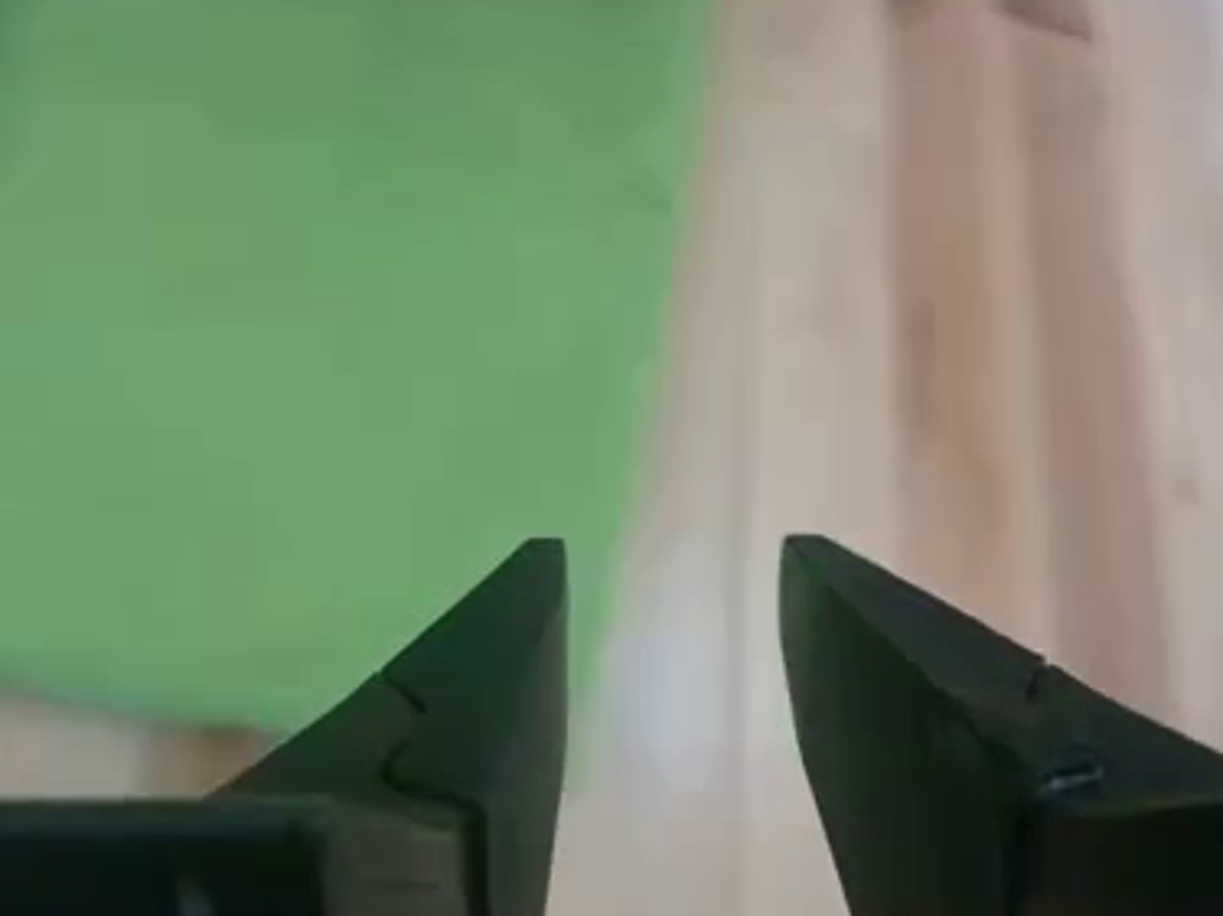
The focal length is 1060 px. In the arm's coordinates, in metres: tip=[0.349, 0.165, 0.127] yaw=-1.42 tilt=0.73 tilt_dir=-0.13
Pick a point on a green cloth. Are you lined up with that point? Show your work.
Green cloth: pixel (216, 353)
Spot straight below the gripper: (468, 675)
Error right in the image ≈ -0.062 m
Error up in the image ≈ 0.072 m
Image right, in the arm's axes = (cos(yaw), sin(yaw)) = (cos(-1.42), sin(-1.42)) = (0.150, -0.989)
Image up, in the arm's axes = (-sin(yaw), cos(yaw)) = (0.989, 0.150)
Move = error right × image right + error up × image up = -0.062 × (0.150, -0.989) + 0.072 × (0.989, 0.150) = (0.062, 0.072) m
Target = tip + move = (0.349, 0.165) + (0.062, 0.072) = (0.411, 0.237) m
Length of the move = √(0.062² + 0.072²) = 0.095 m
Lined up (within 0.02 m)? 0.095 ≥ 0.02, so no
